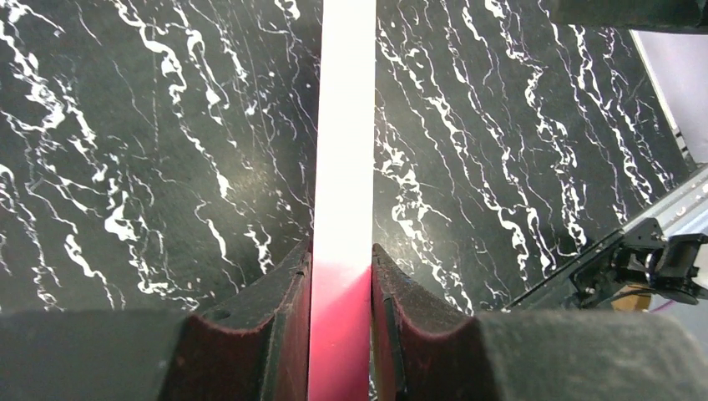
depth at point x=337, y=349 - 115 millimeters
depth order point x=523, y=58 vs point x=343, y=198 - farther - point x=523, y=58
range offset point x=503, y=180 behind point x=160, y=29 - 112 millimeters
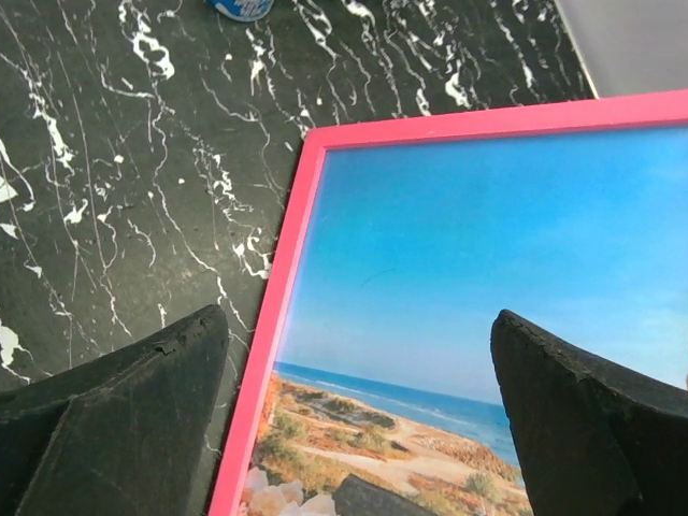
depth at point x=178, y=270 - 380 millimeters
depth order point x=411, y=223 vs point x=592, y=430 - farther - point x=411, y=223
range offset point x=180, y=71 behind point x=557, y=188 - 101 millimeters
